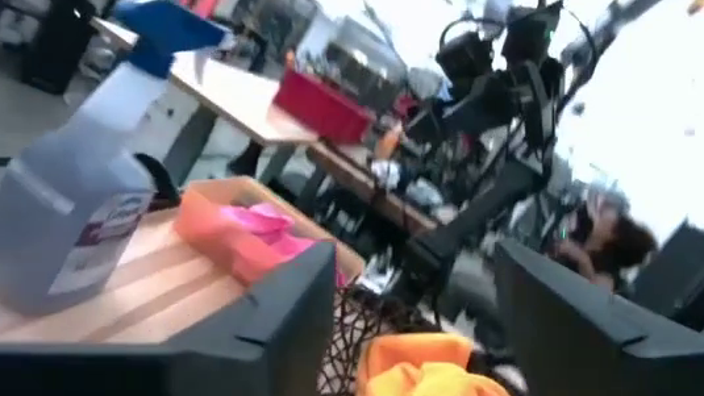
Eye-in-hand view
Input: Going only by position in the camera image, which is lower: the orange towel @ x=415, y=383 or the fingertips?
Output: The orange towel @ x=415, y=383
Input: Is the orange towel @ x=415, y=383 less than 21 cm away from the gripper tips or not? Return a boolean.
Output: False
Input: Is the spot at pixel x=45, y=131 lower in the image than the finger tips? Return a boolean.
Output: False
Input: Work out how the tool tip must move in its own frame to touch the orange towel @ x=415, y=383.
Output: Right 2.3 cm / down 28.3 cm / forward 24.5 cm
